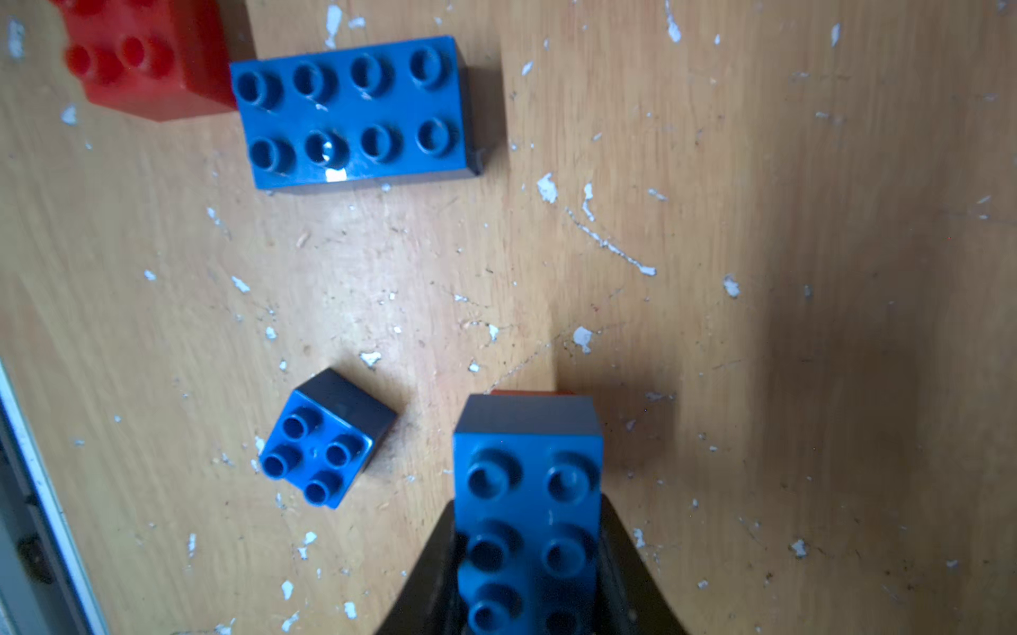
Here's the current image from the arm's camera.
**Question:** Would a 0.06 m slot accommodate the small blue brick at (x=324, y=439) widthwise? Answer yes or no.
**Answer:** Yes.

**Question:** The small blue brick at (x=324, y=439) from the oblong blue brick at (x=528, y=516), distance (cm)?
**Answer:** 8.0 cm.

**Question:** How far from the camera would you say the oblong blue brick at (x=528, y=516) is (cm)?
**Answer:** 7.7 cm.

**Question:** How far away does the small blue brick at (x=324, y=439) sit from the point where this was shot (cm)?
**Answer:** 12.0 cm.

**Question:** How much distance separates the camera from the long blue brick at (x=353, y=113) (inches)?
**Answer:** 3.8 in.

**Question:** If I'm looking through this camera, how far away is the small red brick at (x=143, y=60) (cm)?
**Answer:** 9.6 cm.

